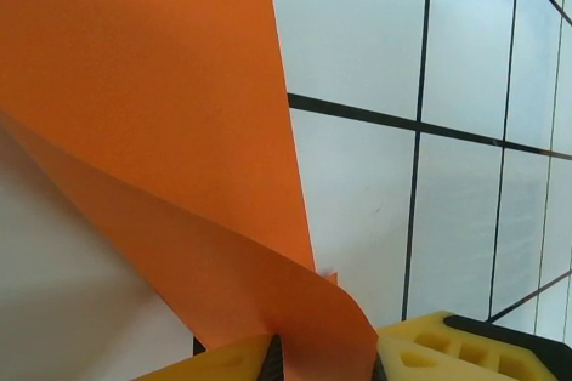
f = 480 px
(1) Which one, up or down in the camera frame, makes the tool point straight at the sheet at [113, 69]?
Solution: up
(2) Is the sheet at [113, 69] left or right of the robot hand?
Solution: left
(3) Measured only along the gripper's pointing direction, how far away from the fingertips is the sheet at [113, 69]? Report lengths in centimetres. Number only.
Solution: 2.4
